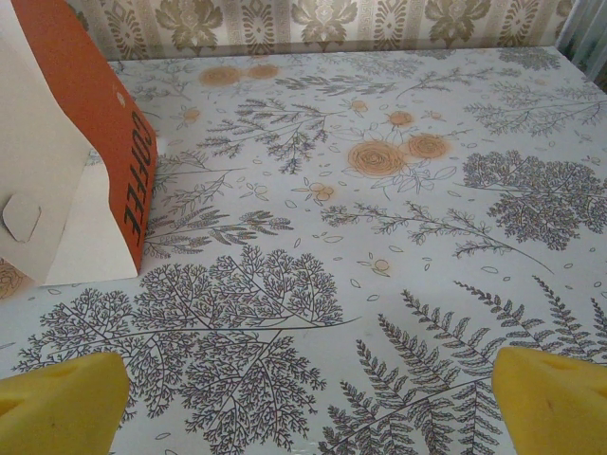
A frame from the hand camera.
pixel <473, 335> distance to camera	7.0 in
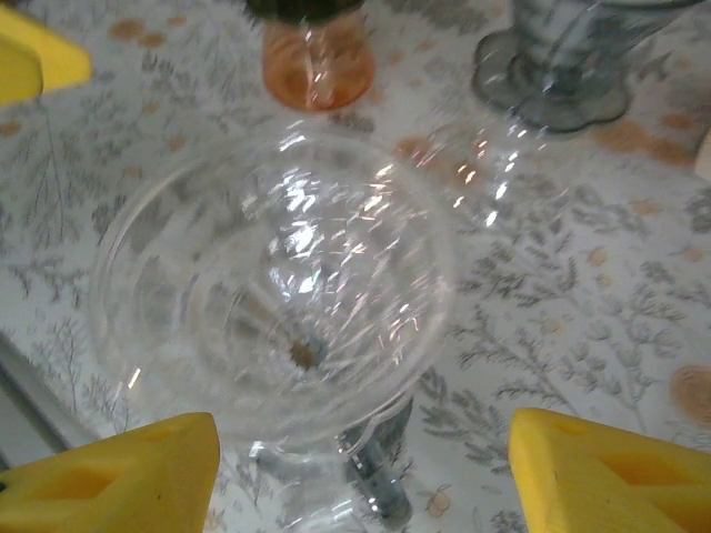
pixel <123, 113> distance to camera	16.0 in
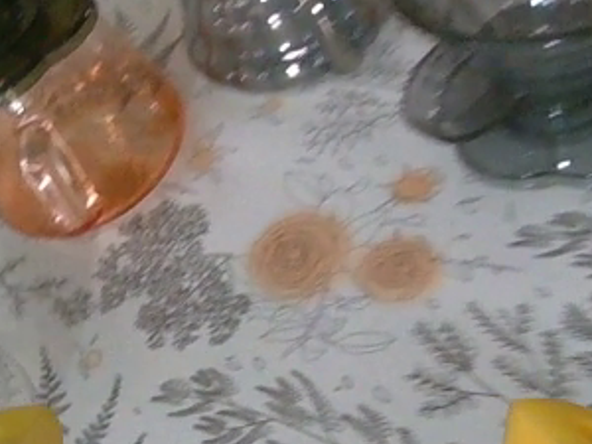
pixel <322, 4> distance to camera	12.9 in
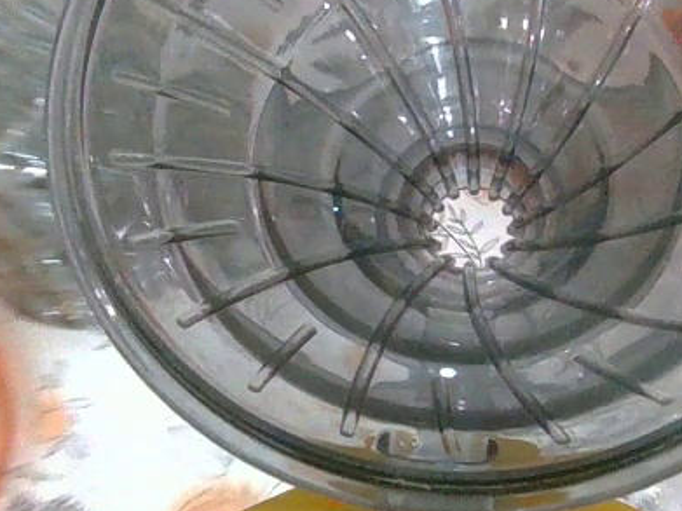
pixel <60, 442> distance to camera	10.0 in
